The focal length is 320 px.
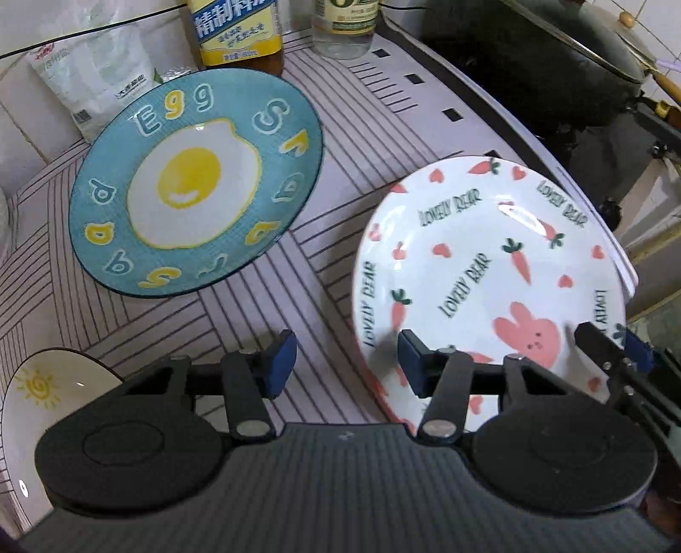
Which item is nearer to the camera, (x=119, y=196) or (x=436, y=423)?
(x=436, y=423)

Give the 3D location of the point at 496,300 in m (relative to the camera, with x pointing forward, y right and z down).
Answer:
(0.191, 0.096, 0.022)

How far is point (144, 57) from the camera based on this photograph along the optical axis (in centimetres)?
18.9

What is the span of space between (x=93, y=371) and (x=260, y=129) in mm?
204

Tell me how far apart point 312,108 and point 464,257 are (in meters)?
0.144

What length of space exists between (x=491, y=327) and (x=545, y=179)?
0.380 feet

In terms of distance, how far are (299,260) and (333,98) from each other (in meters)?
0.152

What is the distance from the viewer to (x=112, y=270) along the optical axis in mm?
166

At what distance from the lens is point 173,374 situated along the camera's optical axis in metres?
0.080

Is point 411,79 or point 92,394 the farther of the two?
point 411,79

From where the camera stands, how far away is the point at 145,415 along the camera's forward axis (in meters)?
0.058

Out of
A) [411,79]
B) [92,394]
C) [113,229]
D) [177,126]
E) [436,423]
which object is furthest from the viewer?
[411,79]

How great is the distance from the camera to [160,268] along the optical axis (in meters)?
0.181

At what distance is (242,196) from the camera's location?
0.679ft

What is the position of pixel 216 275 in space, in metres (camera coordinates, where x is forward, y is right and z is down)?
(0.166, -0.072, 0.005)

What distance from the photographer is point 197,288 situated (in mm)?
157

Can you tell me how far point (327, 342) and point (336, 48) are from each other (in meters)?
0.271

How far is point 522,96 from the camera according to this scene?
11.07 inches

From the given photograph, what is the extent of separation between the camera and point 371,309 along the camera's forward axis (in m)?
0.168

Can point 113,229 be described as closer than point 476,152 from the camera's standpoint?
Yes

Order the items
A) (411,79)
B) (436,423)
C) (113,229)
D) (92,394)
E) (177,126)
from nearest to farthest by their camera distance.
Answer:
1. (436,423)
2. (92,394)
3. (113,229)
4. (177,126)
5. (411,79)

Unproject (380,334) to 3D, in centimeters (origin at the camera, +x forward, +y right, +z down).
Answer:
(16.7, 1.7, 3.6)

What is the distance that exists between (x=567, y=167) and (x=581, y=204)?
0.381ft
